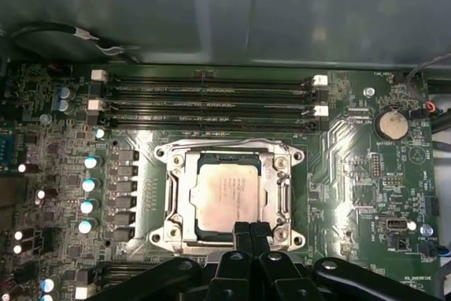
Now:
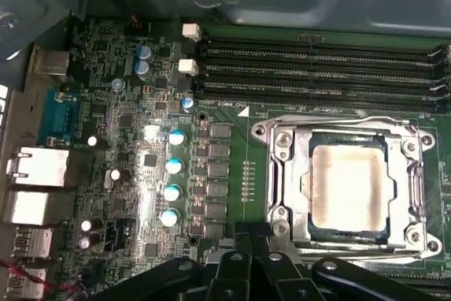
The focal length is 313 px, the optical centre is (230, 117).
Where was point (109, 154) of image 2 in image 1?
[39, 176]
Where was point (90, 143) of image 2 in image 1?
[20, 170]
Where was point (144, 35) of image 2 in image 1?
[67, 75]
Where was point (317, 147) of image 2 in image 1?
[204, 166]
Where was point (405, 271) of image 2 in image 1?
hidden
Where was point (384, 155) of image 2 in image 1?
[258, 170]
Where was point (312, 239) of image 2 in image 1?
[199, 239]
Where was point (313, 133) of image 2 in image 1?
[201, 154]
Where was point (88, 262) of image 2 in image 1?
[23, 263]
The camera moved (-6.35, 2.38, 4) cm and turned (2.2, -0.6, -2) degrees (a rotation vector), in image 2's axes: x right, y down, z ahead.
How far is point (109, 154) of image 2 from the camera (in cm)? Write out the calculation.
Same point in image 1: (39, 176)
Lens distortion: small
Without the rotation = (39, 176) rotated by (-2.2, 0.6, 2) degrees = (40, 181)
Disparity in x = 40 - 109 = -69 px
Pixels from centre = 40 - 230 = -190 px
Depth = (focal length · move right - pixels from centre · move ahead) / disparity = (313 · (-6.35) - (-190) · 4) / (-69) = (-1987.55 - (-760)) / (-69) = -1227.55 / (-69) = 17.8 cm
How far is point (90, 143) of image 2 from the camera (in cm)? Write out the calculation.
Same point in image 1: (20, 170)
Lens distortion: small
Without the rotation = (20, 170) rotated by (-2.2, 0.6, 2) degrees = (21, 175)
Disparity in x = 21 - 90 = -69 px
Pixels from centre = 21 - 230 = -209 px
Depth = (focal length · move right - pixels from centre · move ahead) / disparity = (313 · (-6.35) - (-209) · 4) / (-69) = (-1987.55 - (-836)) / (-69) = -1151.55 / (-69) = 16.7 cm
